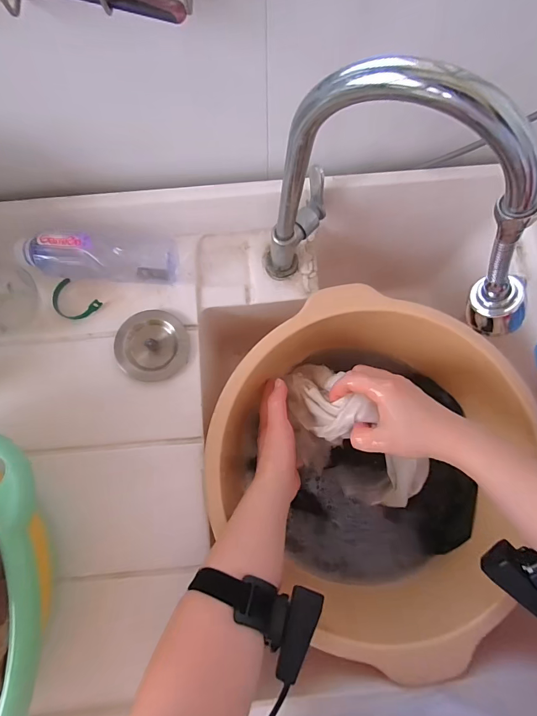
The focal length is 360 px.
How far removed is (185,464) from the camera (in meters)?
0.41

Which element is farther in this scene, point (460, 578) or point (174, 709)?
point (460, 578)

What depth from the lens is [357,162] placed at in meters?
0.43

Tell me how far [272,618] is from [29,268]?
0.45m

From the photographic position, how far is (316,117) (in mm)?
222

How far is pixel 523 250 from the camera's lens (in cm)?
47.5

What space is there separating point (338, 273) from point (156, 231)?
375mm

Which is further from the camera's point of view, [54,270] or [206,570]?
[54,270]

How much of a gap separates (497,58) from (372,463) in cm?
44.4

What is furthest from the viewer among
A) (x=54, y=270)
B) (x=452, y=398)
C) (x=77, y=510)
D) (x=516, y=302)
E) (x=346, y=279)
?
(x=346, y=279)

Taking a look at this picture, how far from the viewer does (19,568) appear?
0.856 feet

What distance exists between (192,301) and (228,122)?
0.24 meters

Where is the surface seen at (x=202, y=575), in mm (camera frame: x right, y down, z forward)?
(-61, 200, 335)

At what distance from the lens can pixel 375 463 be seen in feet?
1.63

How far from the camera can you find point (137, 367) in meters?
0.43

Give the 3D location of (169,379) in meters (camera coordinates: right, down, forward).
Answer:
(-0.119, 0.026, 0.439)

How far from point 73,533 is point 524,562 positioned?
17.09 inches

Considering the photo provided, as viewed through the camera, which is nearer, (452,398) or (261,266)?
(261,266)

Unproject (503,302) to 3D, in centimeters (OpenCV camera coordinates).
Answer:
(20.2, -4.8, 31.3)

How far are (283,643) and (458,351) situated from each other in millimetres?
369

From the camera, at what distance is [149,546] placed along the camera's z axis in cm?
40.4

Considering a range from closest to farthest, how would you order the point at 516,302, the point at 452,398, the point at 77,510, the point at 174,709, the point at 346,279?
1. the point at 174,709
2. the point at 516,302
3. the point at 77,510
4. the point at 452,398
5. the point at 346,279

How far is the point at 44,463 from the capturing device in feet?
1.24
